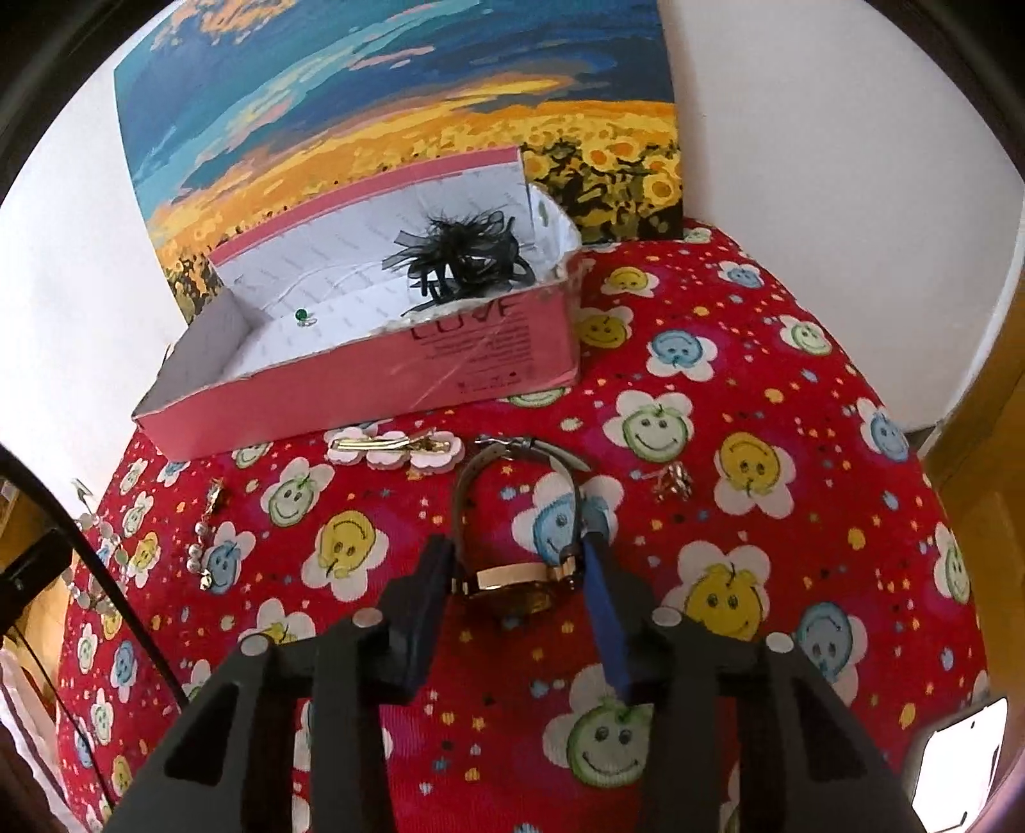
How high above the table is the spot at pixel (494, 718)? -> around 0.0 in
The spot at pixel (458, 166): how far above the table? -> around 3.1 in
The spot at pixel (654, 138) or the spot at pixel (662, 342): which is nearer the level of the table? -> the spot at pixel (662, 342)
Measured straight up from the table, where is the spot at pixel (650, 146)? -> around 3.0 in
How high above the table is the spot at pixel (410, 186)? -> around 2.9 in
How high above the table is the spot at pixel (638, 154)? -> around 2.7 in
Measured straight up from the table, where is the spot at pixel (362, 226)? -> around 2.1 in
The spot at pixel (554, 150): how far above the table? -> around 3.0 in
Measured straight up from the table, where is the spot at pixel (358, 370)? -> around 1.4 in
